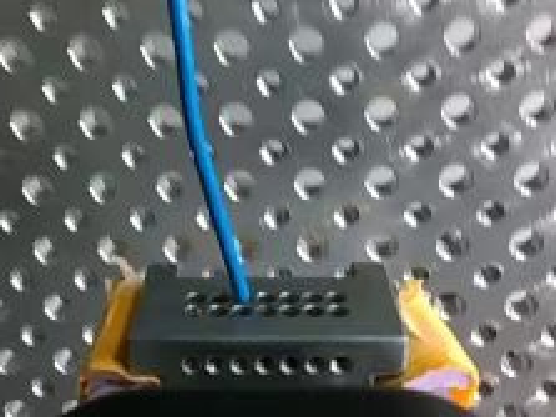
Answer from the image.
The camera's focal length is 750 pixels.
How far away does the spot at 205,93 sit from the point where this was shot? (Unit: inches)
8.1 in

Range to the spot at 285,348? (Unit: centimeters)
10.6 cm

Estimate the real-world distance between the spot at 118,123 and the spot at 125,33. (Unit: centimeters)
2.5 cm

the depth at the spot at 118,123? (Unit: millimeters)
209 mm

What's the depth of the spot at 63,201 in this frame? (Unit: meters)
0.220 m

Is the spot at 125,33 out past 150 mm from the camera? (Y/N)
Y

